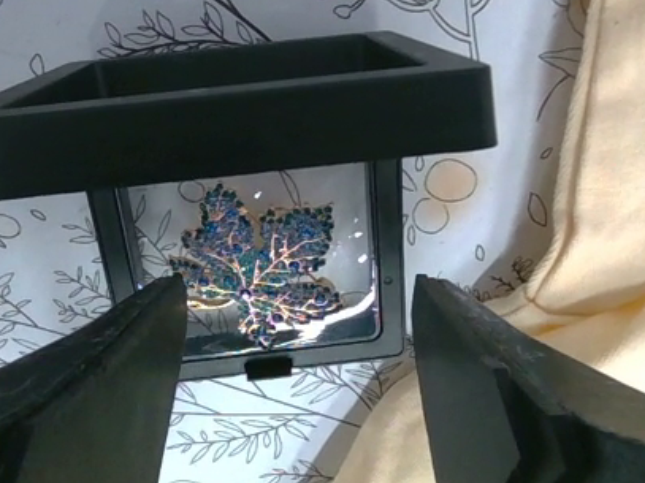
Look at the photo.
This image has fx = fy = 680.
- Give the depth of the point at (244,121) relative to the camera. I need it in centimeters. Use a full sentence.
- The distance from the camera to the point at (244,121) is 7.9 cm.
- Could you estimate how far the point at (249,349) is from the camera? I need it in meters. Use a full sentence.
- From the lens, the point at (249,349) is about 0.159 m away.
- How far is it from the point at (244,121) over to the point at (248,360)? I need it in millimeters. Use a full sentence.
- Going straight from the point at (244,121) to the point at (248,360) covers 91 mm.
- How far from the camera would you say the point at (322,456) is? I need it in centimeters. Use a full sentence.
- The distance between the lens and the point at (322,456) is 19.7 cm.
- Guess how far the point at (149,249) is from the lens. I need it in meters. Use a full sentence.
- The range from the camera to the point at (149,249) is 0.153 m.
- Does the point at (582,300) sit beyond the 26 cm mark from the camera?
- No.
